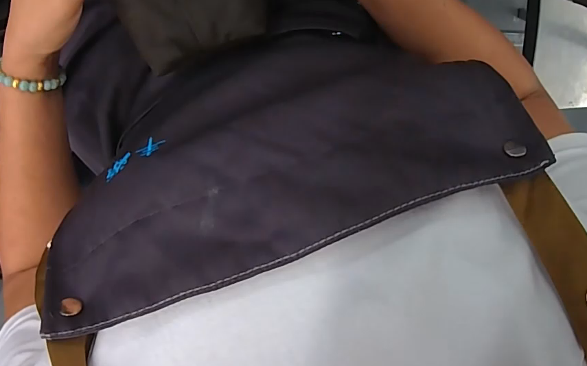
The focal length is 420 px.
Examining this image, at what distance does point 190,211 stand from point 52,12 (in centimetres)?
15.8

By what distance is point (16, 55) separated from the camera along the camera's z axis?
0.762 feet

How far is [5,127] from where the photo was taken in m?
0.262

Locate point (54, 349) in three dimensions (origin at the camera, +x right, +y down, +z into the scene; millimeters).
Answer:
(-103, 76, 155)

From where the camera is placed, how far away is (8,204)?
0.938ft

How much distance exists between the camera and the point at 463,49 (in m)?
0.287

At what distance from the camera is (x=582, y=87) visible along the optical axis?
0.580 m

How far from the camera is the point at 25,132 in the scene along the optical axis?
0.872 ft

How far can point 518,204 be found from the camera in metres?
0.177

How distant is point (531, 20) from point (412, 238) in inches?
20.77

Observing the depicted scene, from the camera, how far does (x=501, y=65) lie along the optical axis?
0.969 ft

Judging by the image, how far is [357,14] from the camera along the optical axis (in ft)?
1.120

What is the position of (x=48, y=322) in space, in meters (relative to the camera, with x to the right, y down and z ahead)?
(-0.107, 0.064, 0.158)

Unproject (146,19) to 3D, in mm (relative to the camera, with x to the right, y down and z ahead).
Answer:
(-93, -108, 249)
